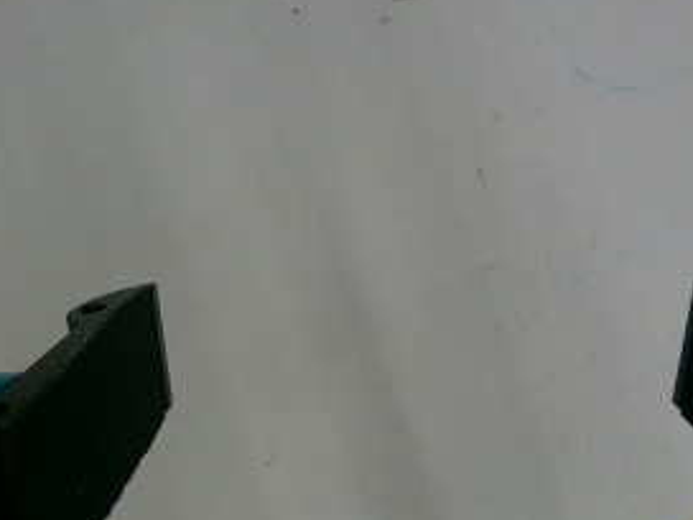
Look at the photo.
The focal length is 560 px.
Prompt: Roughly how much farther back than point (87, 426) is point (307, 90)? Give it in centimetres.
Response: That's about 18.3 cm.

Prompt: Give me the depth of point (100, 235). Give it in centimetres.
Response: Close to 24.5 cm.

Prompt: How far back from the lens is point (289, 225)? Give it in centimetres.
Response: Somewhere near 25.0 cm.

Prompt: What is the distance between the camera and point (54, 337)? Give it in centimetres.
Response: Approximately 23.9 cm.

